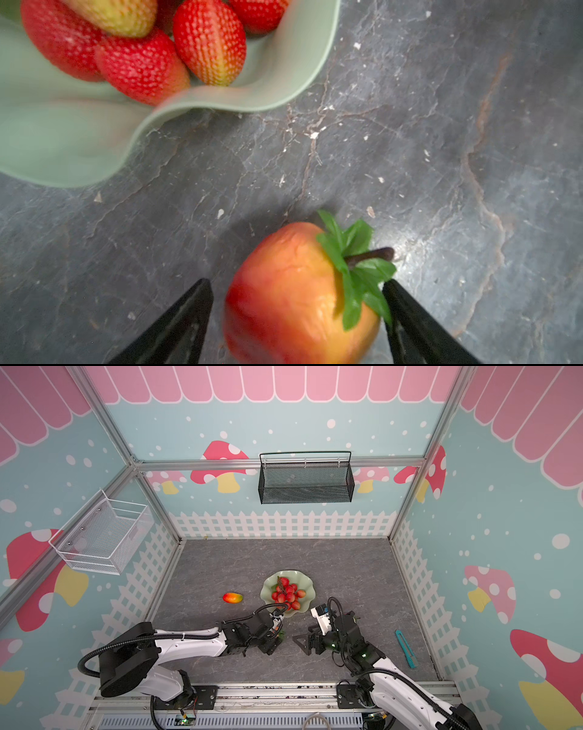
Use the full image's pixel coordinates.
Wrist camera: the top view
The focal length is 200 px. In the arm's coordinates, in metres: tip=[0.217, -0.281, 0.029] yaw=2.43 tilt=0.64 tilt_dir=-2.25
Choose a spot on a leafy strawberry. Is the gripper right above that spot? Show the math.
Leafy strawberry: at (285, 293)
Where the gripper would land: (292, 293)
Error right in the picture ≈ -0.002 m
Error up in the picture ≈ 0.009 m
Picture right, in the arm's axes = (cos(yaw), sin(yaw)) = (cos(2.43), sin(2.43)) = (-0.757, 0.653)
Picture up, in the arm's axes = (-sin(yaw), cos(yaw)) = (-0.653, -0.757)
Move = error right · picture right + error up · picture up = -0.002 · (-0.757, 0.653) + 0.009 · (-0.653, -0.757) = (-0.004, -0.008) m
Goal = tip + move = (0.217, -0.281) + (-0.004, -0.008) = (0.213, -0.289) m
Length of the move = √((-0.004)² + (-0.008)²) = 0.009 m
Lined up (within 0.02 m)? 0.009 < 0.02, so yes
